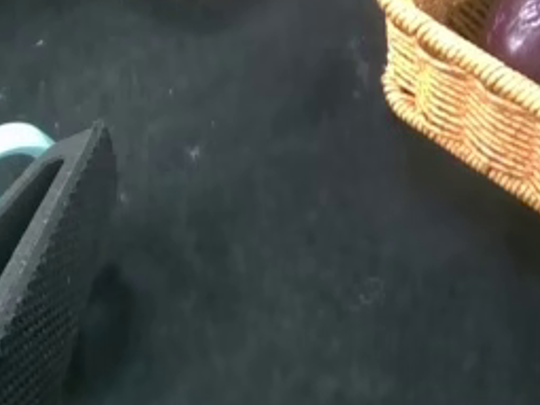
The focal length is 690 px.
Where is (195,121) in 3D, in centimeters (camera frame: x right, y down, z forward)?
(-3.4, -3.8, 32.5)

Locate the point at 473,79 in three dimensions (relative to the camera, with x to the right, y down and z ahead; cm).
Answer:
(7.3, -4.4, 24.3)

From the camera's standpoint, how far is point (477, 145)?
0.897ft

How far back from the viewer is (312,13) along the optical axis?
34.3 centimetres

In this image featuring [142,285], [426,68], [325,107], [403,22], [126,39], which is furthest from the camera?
[126,39]

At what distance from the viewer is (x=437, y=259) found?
0.893 feet

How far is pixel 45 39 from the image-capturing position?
0.368 m

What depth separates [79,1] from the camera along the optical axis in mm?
378

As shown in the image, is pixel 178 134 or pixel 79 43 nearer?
pixel 178 134

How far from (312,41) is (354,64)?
26 millimetres

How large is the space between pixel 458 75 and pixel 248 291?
11.8 centimetres

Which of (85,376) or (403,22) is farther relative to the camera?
(85,376)

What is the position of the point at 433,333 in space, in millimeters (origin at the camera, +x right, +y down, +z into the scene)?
(62, 50, 259)

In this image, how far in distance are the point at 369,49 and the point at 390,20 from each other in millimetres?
73

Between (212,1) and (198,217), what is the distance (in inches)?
4.92

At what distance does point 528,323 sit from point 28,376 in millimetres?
207

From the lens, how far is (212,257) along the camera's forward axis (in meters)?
0.291

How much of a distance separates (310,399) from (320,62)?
15.7 cm

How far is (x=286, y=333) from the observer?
0.888 feet

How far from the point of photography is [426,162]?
29.3 centimetres

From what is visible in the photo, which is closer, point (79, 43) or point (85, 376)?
point (85, 376)

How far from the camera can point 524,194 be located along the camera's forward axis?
272mm

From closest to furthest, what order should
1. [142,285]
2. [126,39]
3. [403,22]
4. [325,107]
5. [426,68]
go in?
1. [403,22]
2. [426,68]
3. [142,285]
4. [325,107]
5. [126,39]
